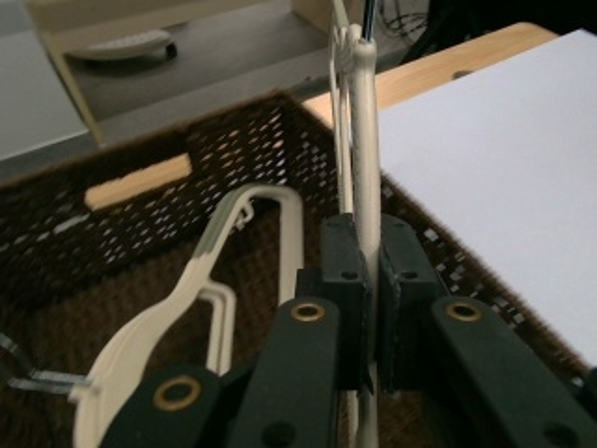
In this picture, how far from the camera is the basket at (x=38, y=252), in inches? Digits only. 12.3
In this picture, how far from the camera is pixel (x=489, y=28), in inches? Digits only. 55.0
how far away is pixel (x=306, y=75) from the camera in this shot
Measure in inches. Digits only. 67.1
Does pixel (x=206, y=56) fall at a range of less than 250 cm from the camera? yep
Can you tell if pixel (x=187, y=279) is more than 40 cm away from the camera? nope
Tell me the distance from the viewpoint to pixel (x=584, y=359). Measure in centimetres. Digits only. 30.1
